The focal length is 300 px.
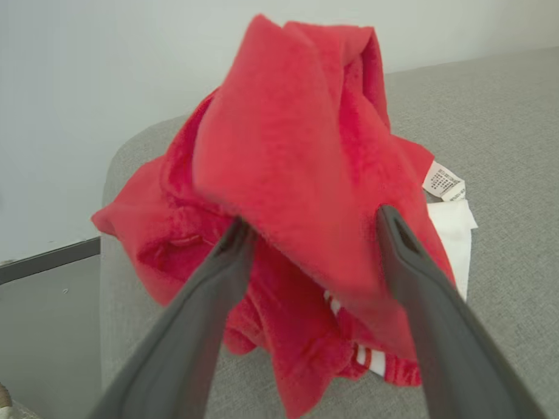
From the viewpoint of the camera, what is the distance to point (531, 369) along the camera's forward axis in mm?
152

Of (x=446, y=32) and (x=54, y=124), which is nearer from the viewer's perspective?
(x=54, y=124)

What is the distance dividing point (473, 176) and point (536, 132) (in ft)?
0.407

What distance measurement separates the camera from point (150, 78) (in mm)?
462

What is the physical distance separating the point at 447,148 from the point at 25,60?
525 mm

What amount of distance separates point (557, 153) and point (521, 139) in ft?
0.116

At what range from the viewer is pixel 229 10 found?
423 millimetres

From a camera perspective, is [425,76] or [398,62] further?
[398,62]

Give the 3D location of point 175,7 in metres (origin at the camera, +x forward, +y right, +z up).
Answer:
(0.401, -0.139, 0.272)

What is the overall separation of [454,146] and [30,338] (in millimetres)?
709

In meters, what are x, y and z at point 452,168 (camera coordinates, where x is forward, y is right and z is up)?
(0.263, 0.160, 0.038)

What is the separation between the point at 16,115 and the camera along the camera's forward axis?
0.436 m

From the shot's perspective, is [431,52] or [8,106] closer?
[8,106]

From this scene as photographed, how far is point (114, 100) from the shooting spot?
0.469m

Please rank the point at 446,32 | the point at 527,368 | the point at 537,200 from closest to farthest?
the point at 527,368
the point at 537,200
the point at 446,32

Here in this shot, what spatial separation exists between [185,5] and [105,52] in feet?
0.417

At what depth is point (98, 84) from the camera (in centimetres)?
44.4

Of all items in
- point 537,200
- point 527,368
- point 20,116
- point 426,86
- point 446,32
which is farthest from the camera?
point 446,32

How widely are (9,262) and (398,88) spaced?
0.780 meters

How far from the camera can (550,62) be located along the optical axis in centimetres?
42.8

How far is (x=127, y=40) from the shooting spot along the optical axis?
41.3 cm

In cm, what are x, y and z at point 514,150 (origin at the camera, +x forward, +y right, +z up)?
(27.8, 23.5, 5.9)

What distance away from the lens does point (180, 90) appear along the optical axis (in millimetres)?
489
